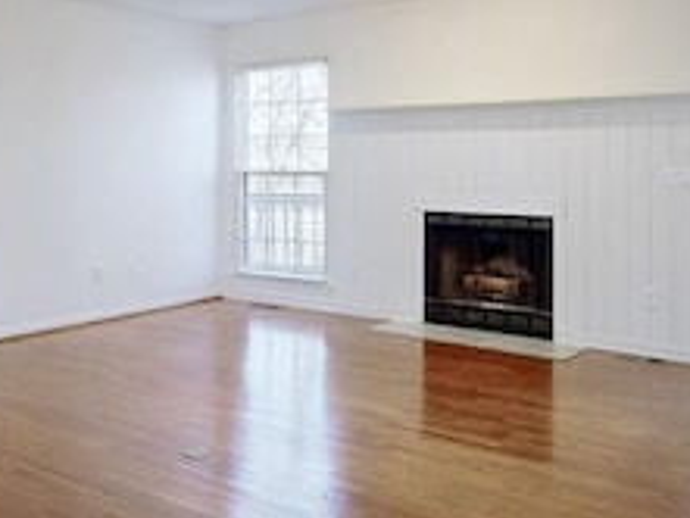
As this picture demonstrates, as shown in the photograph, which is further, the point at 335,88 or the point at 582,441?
the point at 335,88

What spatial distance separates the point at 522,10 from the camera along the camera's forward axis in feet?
20.3

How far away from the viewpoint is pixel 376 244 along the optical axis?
6916 mm

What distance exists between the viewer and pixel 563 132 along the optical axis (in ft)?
20.6

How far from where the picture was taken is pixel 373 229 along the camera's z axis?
6925 mm

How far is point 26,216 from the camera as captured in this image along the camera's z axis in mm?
5687

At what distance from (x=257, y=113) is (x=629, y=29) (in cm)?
286

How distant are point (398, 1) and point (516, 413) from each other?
10.7ft

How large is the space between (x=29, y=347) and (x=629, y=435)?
3286mm

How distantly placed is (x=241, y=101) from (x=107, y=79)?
1471mm

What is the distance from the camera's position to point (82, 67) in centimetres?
607

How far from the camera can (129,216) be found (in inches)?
259

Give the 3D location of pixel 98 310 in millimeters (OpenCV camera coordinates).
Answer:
(-1812, 395, 6330)

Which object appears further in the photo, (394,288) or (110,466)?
(394,288)

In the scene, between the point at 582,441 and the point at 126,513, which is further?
the point at 582,441

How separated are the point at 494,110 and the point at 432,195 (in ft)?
2.38

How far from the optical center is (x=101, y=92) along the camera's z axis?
624 centimetres

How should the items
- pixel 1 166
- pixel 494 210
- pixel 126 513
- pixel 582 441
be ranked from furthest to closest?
pixel 494 210 → pixel 1 166 → pixel 582 441 → pixel 126 513

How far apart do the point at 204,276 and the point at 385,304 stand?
5.05 feet

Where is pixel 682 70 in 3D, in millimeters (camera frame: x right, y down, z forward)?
(1902, -1152, 5843)

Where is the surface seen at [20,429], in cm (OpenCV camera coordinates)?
(-145, 78, 381)

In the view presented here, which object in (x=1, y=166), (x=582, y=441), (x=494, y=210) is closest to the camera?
(x=582, y=441)

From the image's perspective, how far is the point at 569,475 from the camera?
12.5 feet
